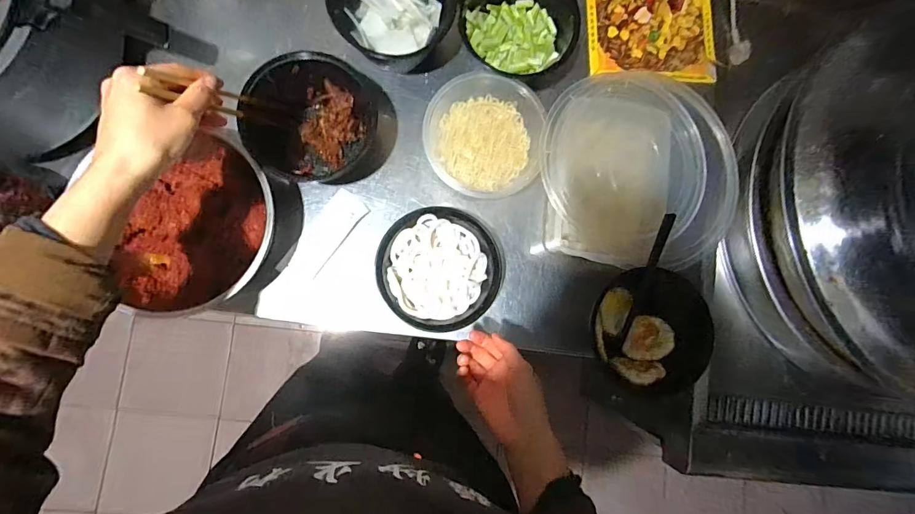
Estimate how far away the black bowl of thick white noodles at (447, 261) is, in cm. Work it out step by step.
Edges: (375, 269), (504, 269)
Real size ~ 18.3 cm
Apparent size = 504 - 375 = 129 px
Focal length ~ 420 px
Distance = focal length * real size / apparent size = 420 * 18.3 / 129 = 59.6 cm
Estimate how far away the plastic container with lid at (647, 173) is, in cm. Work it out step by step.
Edges: (639, 71), (639, 266)
Real size ~ 28.4 cm
Apparent size = 266 - 71 = 195 px
Distance = focal length * real size / apparent size = 420 * 28.4 / 195 = 61.2 cm
